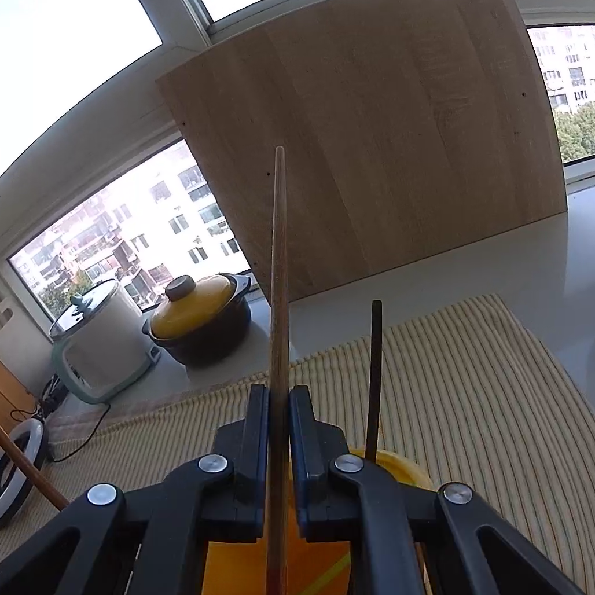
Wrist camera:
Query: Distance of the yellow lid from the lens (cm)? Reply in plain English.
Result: From the lens, the yellow lid is about 52.1 cm away.
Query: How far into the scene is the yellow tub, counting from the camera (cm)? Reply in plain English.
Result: The image puts the yellow tub at a depth of 17.8 cm.
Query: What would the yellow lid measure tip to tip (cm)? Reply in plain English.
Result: The length of the yellow lid is about 14.5 cm.
